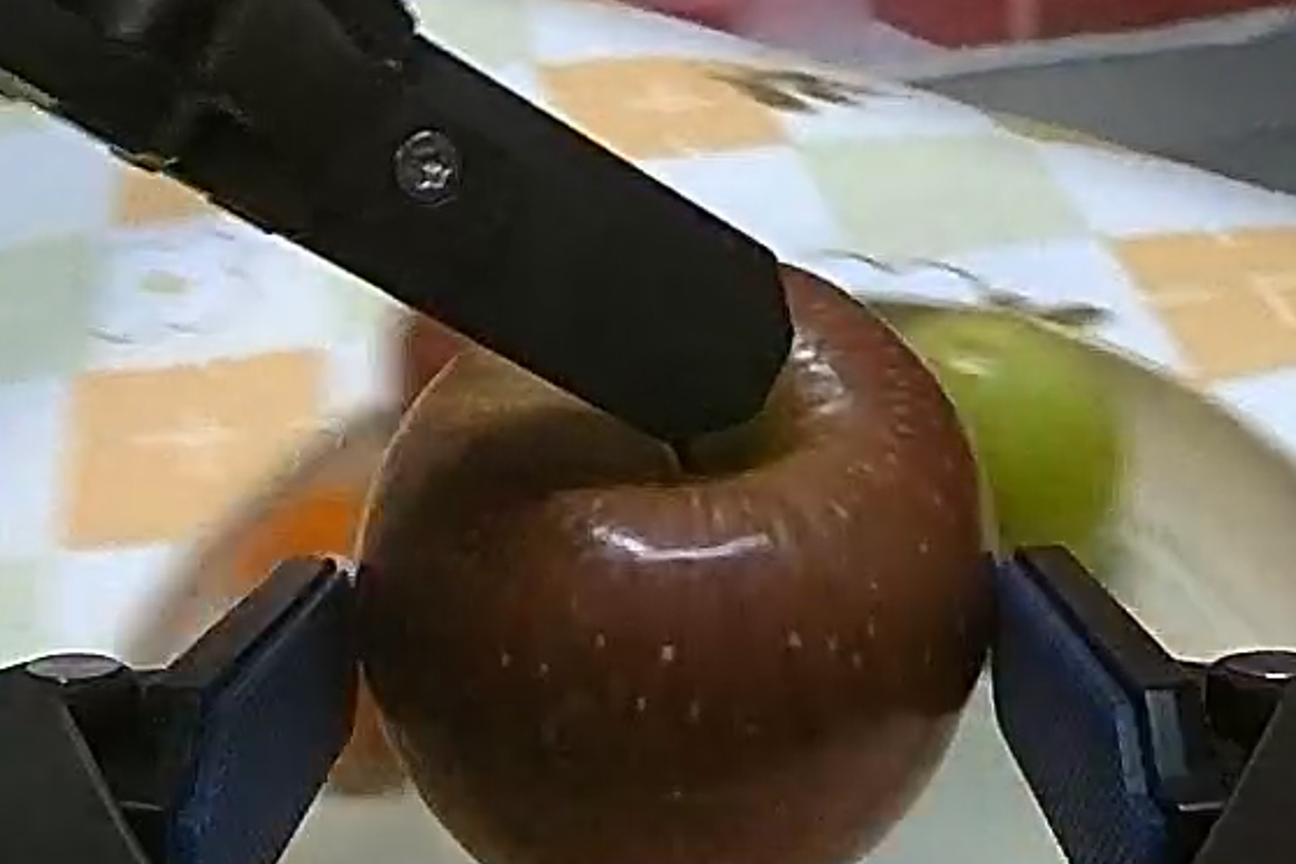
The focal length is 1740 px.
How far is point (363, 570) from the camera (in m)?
0.140
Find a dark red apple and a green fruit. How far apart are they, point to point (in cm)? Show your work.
Dark red apple: pixel (658, 686), depth ~ 12.8 cm
Green fruit: pixel (1032, 393), depth ~ 25.7 cm
Offset in the image plane ~ 5.5 cm
Depth offset = 25.7 - 12.8 = 12.9 cm
Total distance = sqrt(offset in the image plane**2 + depth offset**2) = sqrt(5.5**2 + 12.9**2) = 14.0 cm
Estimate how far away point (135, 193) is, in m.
0.412
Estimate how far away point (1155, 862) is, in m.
0.096
